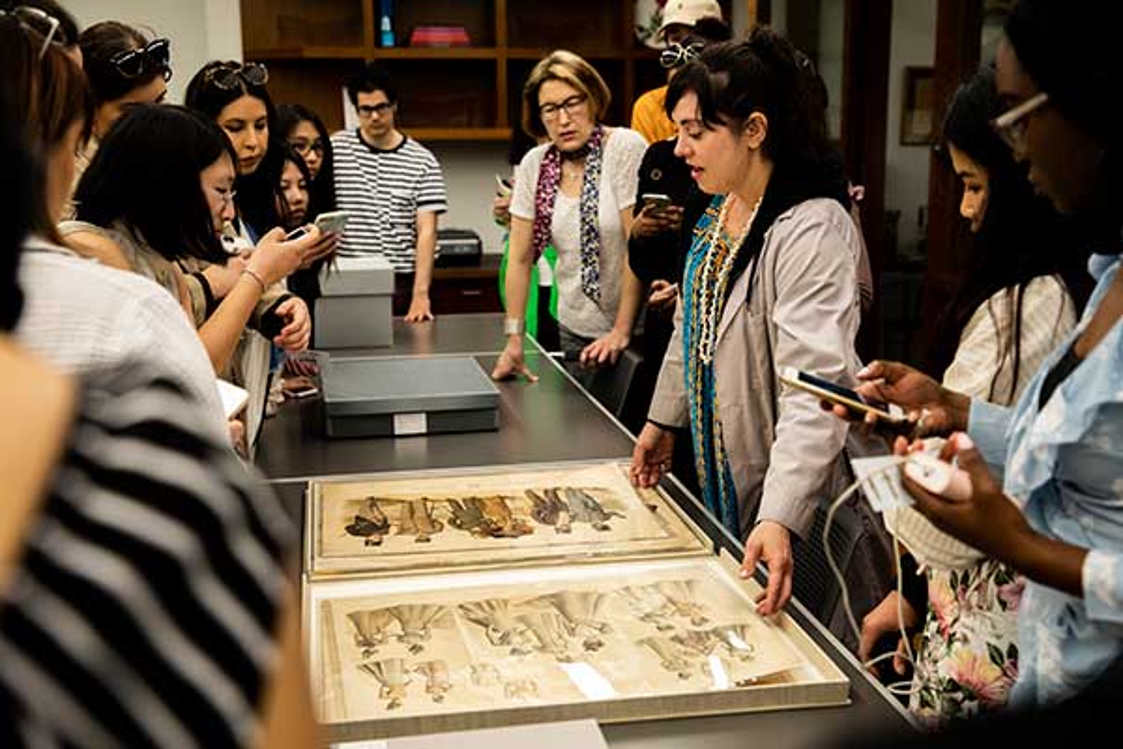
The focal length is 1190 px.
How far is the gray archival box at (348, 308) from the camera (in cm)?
360.5
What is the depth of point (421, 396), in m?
2.555
